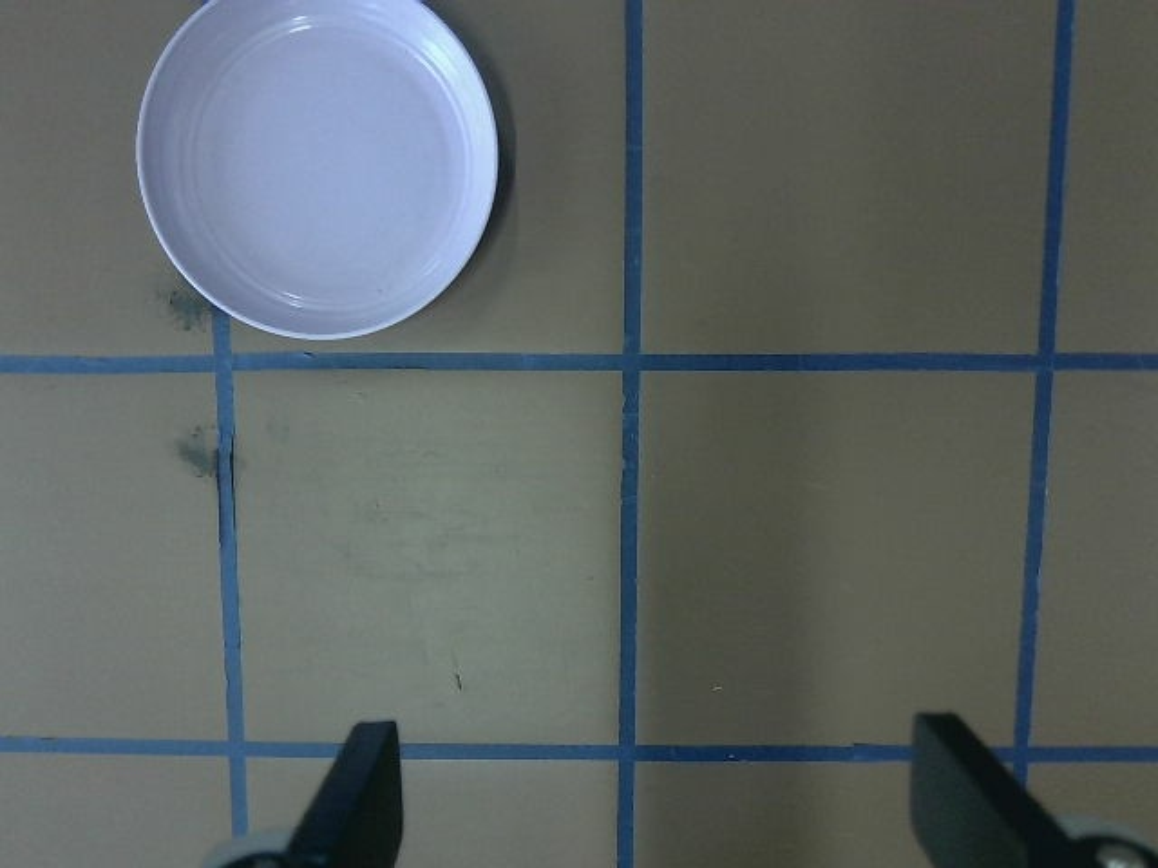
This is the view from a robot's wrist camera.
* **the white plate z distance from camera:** 0.479 metres.
